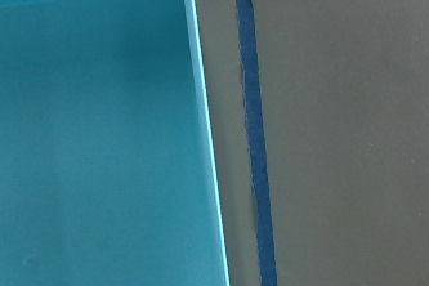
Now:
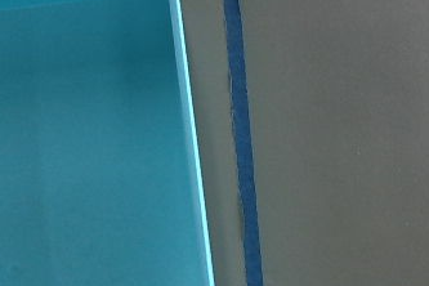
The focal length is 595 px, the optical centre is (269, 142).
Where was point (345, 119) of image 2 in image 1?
[358, 110]
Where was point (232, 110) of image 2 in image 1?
[245, 102]
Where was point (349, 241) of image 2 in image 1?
[362, 232]
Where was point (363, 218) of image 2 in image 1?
[376, 209]
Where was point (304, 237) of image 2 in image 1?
[317, 229]
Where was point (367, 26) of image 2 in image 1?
[379, 17]
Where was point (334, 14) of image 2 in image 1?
[346, 6]
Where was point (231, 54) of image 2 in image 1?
[243, 47]
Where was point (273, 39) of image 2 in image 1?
[285, 31]
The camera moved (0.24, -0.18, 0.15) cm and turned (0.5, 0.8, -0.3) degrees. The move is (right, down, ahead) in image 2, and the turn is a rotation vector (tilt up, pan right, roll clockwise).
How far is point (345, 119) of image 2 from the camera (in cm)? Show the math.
Match in image 1: (358, 110)
Lens distortion: small
Corrected for the turn = (358, 110) rotated by (-0.5, -0.8, 0.3) degrees = (350, 116)
Parallax in x = 350 − 345 = 5 px, too small to triangulate
Estimated depth ≈ 35.8 cm
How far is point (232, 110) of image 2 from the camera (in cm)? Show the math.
Match in image 1: (245, 102)
Lens distortion: small
Corrected for the turn = (245, 102) rotated by (-0.5, -0.8, 0.3) degrees = (237, 107)
Parallax in x = 237 − 232 = 5 px, too small to triangulate
Estimated depth ≈ 35.6 cm
